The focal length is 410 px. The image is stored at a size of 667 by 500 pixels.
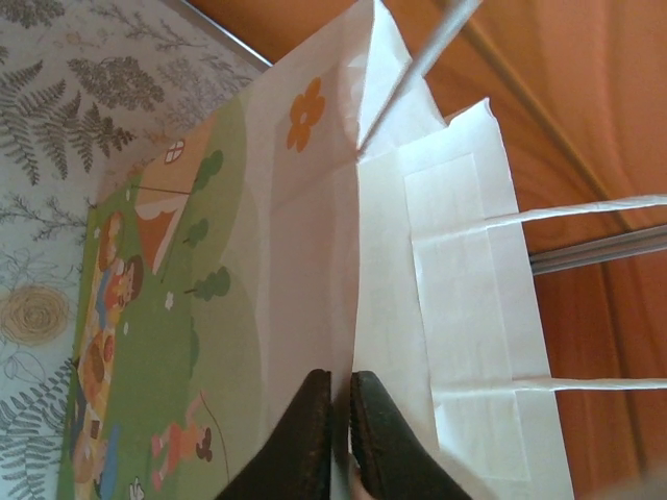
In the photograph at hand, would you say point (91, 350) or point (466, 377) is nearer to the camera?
point (466, 377)

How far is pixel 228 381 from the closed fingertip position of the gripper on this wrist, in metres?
0.066

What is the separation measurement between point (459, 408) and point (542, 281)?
2.689ft

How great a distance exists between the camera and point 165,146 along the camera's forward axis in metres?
0.362

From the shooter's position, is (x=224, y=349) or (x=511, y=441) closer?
(x=224, y=349)

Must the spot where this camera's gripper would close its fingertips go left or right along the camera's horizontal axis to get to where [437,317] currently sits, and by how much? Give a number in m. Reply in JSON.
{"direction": "right", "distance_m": 0.049}

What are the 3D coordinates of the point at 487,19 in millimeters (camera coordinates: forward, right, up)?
(438, 167, 250)

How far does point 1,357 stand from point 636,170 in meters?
0.806

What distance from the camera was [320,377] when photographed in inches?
3.35

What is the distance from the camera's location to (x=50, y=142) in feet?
0.983

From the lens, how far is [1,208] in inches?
10.61

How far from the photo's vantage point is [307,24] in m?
0.459

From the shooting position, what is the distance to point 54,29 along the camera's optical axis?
1.052ft

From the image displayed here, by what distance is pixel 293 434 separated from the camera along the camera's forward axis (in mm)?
63

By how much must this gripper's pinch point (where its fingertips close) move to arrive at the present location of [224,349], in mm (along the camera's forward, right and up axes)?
(56, -43, -5)

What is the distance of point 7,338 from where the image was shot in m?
0.256

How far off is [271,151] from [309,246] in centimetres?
4.9

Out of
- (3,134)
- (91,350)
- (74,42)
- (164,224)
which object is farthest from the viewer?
(74,42)

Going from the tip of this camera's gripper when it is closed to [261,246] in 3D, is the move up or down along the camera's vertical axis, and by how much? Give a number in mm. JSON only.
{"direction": "up", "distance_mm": 34}

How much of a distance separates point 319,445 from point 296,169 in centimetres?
9.9

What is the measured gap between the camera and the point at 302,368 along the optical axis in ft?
0.382

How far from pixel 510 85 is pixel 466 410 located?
46.1 centimetres

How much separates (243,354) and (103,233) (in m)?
0.187

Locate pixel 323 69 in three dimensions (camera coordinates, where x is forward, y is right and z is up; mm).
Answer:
(141, -4, 62)

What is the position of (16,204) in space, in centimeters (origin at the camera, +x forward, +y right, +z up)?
(27.6, -21.8, 3.0)

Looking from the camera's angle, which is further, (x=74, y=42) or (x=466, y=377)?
(x=74, y=42)

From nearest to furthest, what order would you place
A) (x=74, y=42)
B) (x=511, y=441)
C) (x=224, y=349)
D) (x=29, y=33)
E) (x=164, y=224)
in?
(x=224, y=349)
(x=511, y=441)
(x=164, y=224)
(x=29, y=33)
(x=74, y=42)
